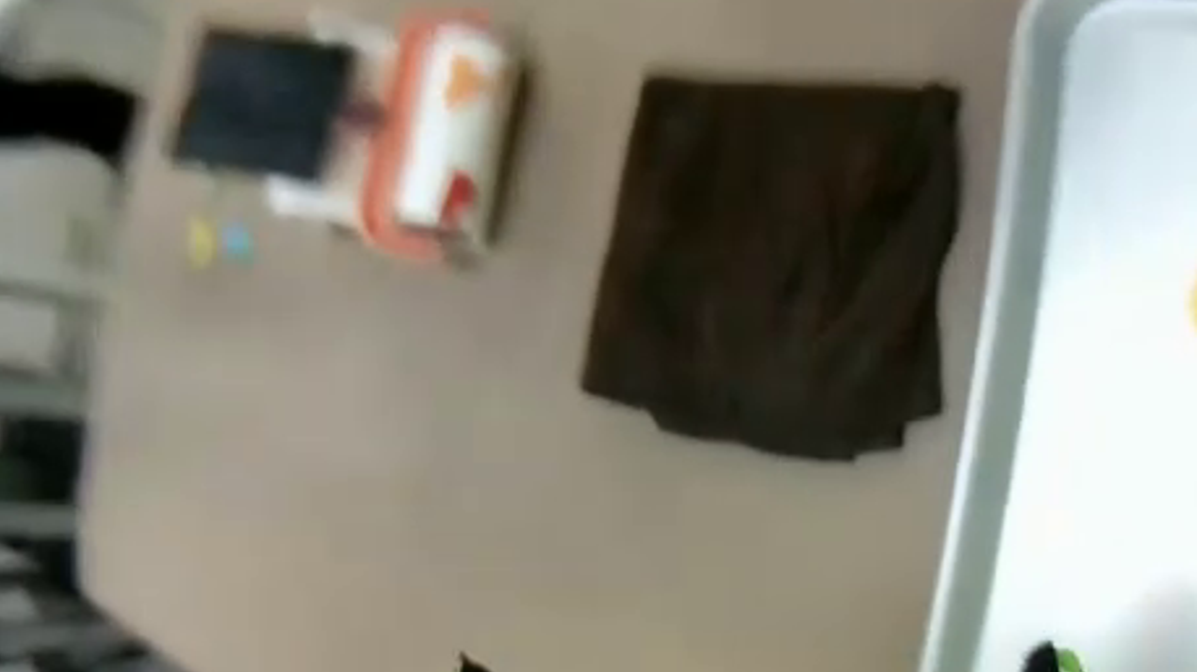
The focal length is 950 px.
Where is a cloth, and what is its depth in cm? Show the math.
Position in the image: (767, 299)
Edges: (758, 448), (787, 83)
Size in the image = √((787 - 758)² + (448 - 83)²) = 366 px
Real size ≈ 16.5 cm
Distance = focal length × real size / size in the image = 950 × 16.5 / 366 = 42.8 cm
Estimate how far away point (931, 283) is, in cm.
38.0
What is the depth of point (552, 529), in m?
0.466
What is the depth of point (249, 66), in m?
0.436
